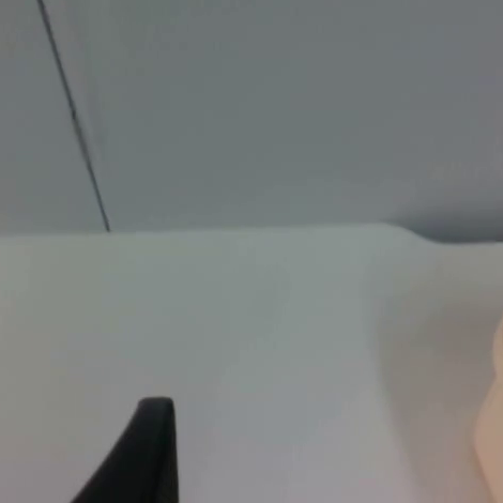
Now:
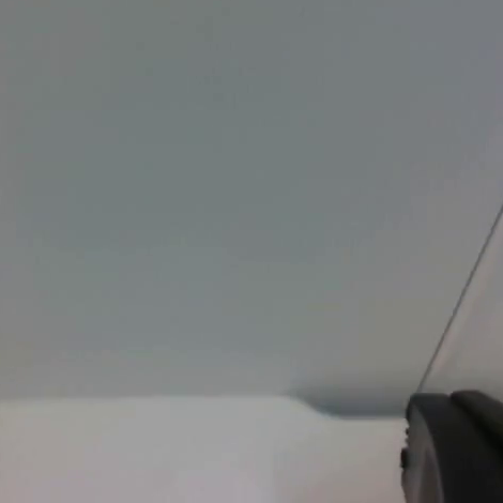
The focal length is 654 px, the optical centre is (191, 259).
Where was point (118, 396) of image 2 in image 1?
[221, 227]
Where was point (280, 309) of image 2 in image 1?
[380, 133]
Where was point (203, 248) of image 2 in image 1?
[299, 70]
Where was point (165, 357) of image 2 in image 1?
[264, 187]
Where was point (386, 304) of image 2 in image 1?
[495, 122]
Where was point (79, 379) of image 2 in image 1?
[184, 210]
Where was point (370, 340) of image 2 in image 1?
[477, 163]
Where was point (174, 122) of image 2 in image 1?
out of view
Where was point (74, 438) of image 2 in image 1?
[182, 263]
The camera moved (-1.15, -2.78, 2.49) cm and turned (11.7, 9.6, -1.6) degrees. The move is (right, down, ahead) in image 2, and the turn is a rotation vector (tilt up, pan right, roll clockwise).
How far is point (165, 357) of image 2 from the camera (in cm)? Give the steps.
Match in image 1: (264, 187)
Lens distortion: small
Without the rotation = (264, 187) rotated by (-11.7, -9.6, 1.6) degrees = (154, 322)
Disparity in y = 322 − 357 = -35 px
Pixels from centre = 322 − 259 = 63 px
Depth = (focal length × move down − pixels from centre × move ahead) ÷ disparity = (654 × (-2.78) − 63 × 2.49) ÷ (-35) = (-1818.12 − 156.87) ÷ (-35) = -1974.99 ÷ (-35) = 56.4 cm
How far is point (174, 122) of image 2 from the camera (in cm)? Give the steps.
Match in image 1: out of view, so can't triangulate
Depth by eye ≈ 41.7 cm
